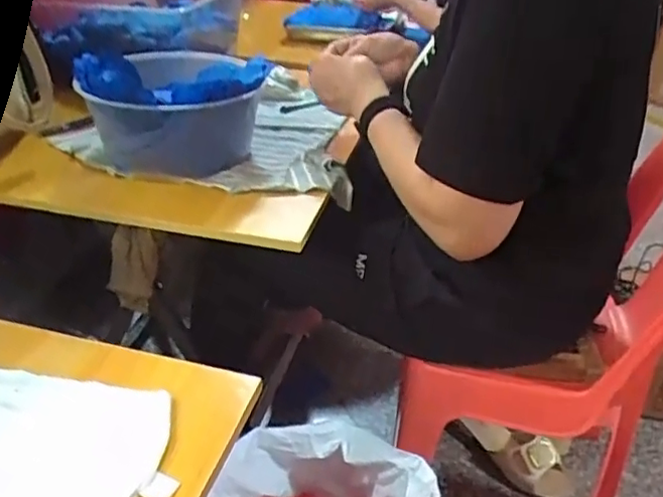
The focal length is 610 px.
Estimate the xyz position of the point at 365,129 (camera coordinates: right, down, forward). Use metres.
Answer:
(0.040, -0.142, 0.721)

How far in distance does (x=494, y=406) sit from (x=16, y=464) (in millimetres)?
560

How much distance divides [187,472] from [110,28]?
30.99 inches

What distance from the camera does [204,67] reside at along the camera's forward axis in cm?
82.6

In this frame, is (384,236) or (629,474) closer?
(384,236)

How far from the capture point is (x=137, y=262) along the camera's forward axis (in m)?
0.882

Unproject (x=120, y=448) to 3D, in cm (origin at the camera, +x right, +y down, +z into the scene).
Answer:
(-15.6, 14.8, 44.9)

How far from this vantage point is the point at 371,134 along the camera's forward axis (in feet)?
2.343

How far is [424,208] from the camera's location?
62.2cm

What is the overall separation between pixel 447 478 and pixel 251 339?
0.403 meters

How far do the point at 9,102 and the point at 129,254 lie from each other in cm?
26.1

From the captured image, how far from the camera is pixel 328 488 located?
34.22 inches

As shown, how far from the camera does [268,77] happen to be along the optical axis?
40.39 inches

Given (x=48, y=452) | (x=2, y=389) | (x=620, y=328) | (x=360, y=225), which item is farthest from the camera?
(x=620, y=328)

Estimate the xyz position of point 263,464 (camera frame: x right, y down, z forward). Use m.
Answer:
(-0.093, 0.296, 0.832)

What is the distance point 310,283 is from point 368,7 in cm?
97.3

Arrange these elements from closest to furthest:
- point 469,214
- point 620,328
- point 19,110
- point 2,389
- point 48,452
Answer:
point 48,452
point 2,389
point 469,214
point 19,110
point 620,328

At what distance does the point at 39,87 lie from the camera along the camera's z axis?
0.791m

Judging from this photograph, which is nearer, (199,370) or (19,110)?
(199,370)

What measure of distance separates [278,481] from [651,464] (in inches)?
26.31

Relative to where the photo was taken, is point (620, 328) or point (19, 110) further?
point (620, 328)

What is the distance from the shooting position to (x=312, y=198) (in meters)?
0.718

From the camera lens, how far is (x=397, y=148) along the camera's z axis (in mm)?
680
